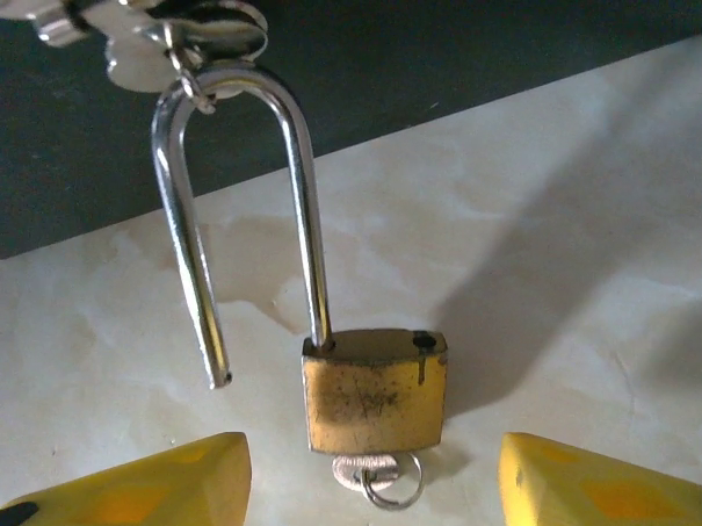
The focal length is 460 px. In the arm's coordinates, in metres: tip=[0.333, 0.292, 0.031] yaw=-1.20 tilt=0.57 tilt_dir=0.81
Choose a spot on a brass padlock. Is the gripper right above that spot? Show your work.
Brass padlock: pixel (375, 388)
Spot straight below the gripper: (374, 456)
Error right in the image ≈ 0.001 m
Error up in the image ≈ 0.014 m
Image right, in the arm's axes = (cos(yaw), sin(yaw)) = (cos(-1.20), sin(-1.20)) = (0.362, -0.932)
Image up, in the arm's axes = (-sin(yaw), cos(yaw)) = (0.932, 0.362)
Move = error right × image right + error up × image up = 0.001 × (0.362, -0.932) + 0.014 × (0.932, 0.362) = (0.013, 0.004) m
New position = tip + move = (0.333, 0.292) + (0.013, 0.004) = (0.346, 0.296) m
Distance to move = √(0.013² + 0.004²) = 0.014 m
Lined up (within 0.02 m)? 0.014 < 0.02, so yes
